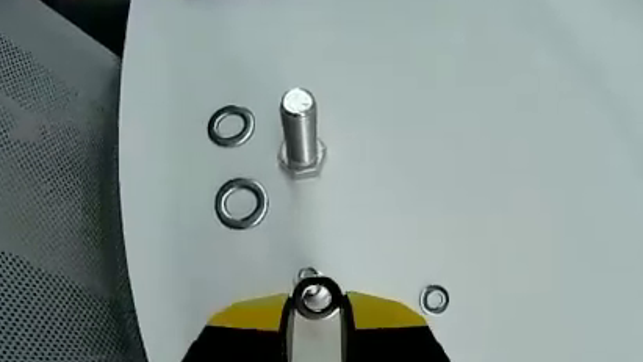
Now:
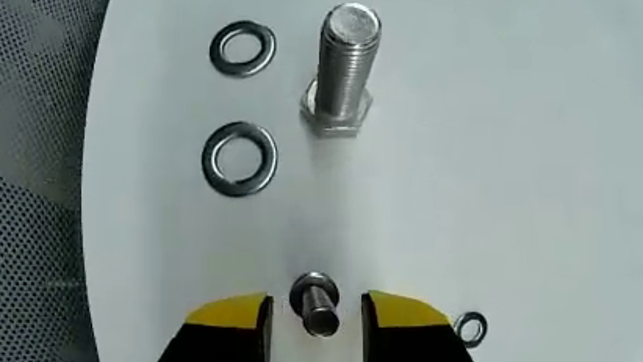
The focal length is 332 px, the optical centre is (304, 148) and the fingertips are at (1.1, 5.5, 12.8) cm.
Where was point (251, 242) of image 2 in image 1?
[258, 259]
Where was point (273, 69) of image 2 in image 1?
[255, 138]
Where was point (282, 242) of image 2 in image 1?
[279, 256]
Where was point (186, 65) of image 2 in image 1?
[191, 143]
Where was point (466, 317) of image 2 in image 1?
[429, 289]
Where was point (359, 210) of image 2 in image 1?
[330, 225]
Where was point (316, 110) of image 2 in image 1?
[288, 161]
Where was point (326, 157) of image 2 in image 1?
[300, 193]
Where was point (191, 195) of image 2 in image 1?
[211, 233]
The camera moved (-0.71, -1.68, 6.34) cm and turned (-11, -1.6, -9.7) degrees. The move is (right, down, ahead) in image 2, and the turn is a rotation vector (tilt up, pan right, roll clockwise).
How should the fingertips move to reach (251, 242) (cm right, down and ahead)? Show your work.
In image 1: (258, 259)
Lens distortion: small
With the camera's turn undone = (258, 259) rotated by (11, 1.6, 9.7) degrees = (257, 184)
Parallax in y = 184 − 242 = -58 px
Pixels from centre = 184 − 148 = 36 px
Depth = (focal length × move down − pixels from centre × move ahead) / parallax = (332 × (-1.68) − 36 × 6.34) / (-58) = (-557.76 − 228.24) / (-58) = -786 / (-58) = 13.6 cm
Right of the camera ≈ -2.3 cm
Down from the camera ≈ 4.0 cm
From the fingertips = (right, down, depth) − fingertips = (-2.3, 4.0, 13.6) − (1.1, 5.5, 12.8) = (-3.4, -1.5, 0.8) cm
Would closing now pinch that exact spot? maybe
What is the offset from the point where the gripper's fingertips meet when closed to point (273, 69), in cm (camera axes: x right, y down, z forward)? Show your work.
In image 1: (255, 138)
Lens distortion: small
With the camera's turn undone = (255, 138) rotated by (11, 1.6, 9.7) degrees = (271, 66)
Parallax in y = 66 − 69 = -3 px, too small to triangulate
Depth by eye ≈ 16.7 cm
Right of the camera = (x − centre x) × depth / focal length = (273 − 304) × 16.7 / 332 = -1.6 cm
Down from the camera = (y − centre y) × depth / focal length = (69 − 148) × 16.7 / 332 = -4.0 cm
From the fingertips = (right, down, depth) − fingertips = (-1.6, -4.0, 16.7) − (1.1, 5.5, 12.8) = (-2.7, -9.5, 3.9) cm
Would closing now pinch that exact spot? no
